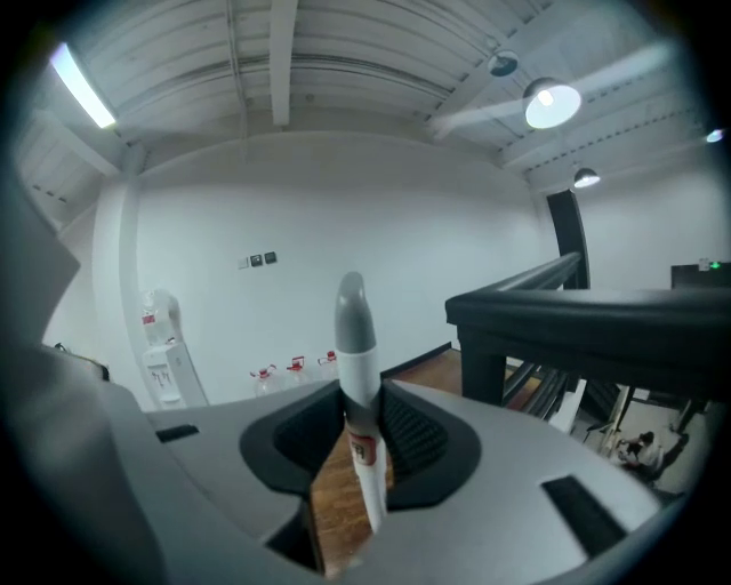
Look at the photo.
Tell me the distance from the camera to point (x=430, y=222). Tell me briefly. Roughly 1.81 m.
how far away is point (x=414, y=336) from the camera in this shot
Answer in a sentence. The camera is 1.74 m from point (x=414, y=336).
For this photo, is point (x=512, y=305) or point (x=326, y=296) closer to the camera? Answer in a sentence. Point (x=512, y=305) is in front.
